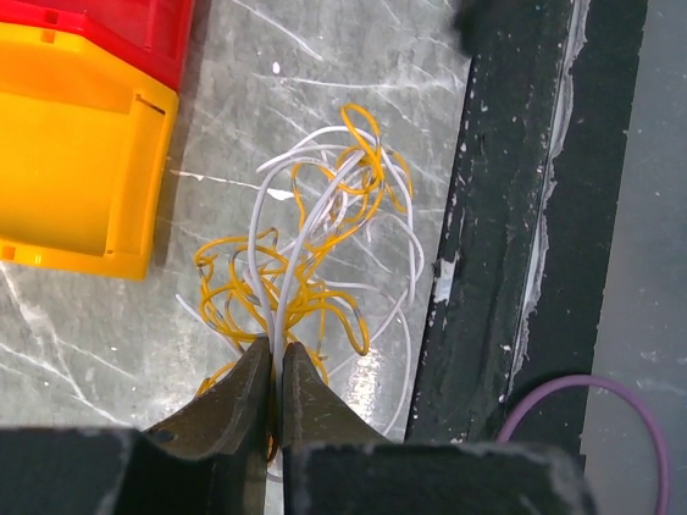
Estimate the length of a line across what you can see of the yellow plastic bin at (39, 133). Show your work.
True size ≈ 12.0 cm
Edge pixels: (8, 261), (48, 31)
Apparent size = sqrt((48 - 8)^2 + (261 - 31)^2) = 233 px
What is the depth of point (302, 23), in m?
0.330
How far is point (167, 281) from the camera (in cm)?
32.1
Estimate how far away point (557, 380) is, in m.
0.319
